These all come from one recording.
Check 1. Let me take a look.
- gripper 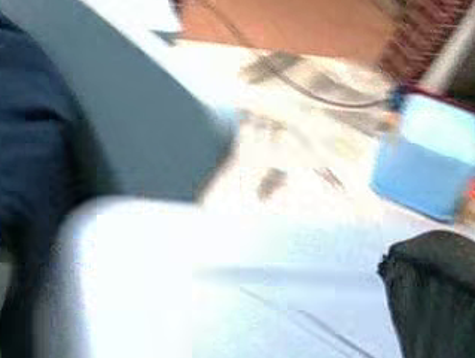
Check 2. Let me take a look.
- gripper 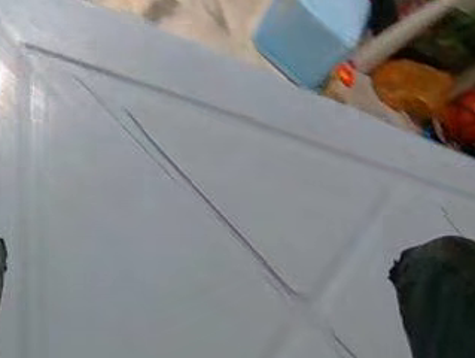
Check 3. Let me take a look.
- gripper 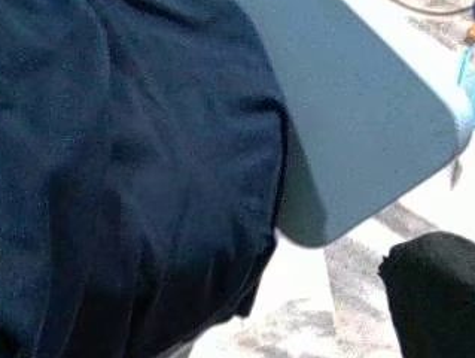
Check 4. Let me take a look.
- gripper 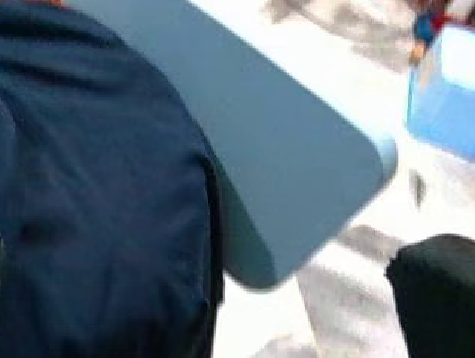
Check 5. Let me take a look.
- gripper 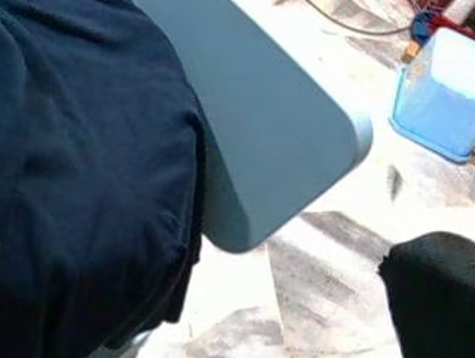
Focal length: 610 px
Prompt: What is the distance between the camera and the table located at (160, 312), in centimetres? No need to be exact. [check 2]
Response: 16cm.

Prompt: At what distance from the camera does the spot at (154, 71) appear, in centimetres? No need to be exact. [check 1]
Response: 48cm.

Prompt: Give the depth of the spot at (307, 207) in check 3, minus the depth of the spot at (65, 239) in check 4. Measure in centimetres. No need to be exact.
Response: 21cm.

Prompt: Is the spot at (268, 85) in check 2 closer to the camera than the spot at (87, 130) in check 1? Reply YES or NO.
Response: YES.

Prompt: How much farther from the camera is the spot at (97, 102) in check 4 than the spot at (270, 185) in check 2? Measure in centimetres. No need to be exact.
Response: 21cm.

